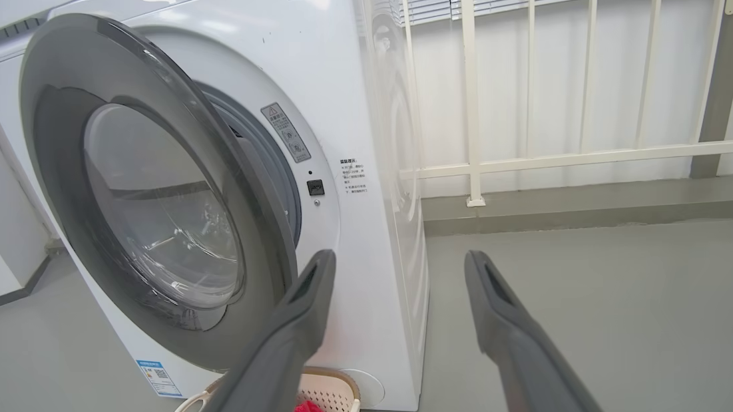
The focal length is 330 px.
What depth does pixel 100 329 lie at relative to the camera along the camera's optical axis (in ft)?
3.401

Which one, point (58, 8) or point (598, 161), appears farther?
point (598, 161)

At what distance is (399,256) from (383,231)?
0.242 feet

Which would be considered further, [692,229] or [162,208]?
[692,229]

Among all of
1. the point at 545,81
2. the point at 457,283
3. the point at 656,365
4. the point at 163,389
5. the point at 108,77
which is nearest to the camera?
the point at 108,77

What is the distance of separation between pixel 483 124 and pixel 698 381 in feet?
3.085

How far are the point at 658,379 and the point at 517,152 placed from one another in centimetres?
85.1

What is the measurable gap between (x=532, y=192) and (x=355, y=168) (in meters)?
1.099

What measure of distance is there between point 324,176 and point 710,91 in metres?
1.389

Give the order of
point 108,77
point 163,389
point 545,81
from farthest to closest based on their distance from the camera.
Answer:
point 545,81 → point 163,389 → point 108,77

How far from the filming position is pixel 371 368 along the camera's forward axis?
1.804 ft

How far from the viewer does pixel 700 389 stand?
0.515 meters

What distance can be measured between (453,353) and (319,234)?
44.9 centimetres

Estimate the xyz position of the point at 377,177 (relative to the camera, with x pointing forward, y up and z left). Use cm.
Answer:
(42.3, 3.7, -1.3)

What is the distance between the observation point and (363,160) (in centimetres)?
41.7

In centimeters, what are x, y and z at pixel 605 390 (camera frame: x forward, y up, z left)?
(55.9, -34.3, -44.2)

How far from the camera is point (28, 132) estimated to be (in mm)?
468

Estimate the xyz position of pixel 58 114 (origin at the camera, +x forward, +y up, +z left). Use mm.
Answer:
(448, 125, 420)

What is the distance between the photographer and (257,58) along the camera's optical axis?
1.295 feet

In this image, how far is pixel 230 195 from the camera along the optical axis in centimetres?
32.9

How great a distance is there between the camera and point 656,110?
3.515 feet

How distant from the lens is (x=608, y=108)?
110.2cm

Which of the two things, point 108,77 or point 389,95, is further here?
point 389,95
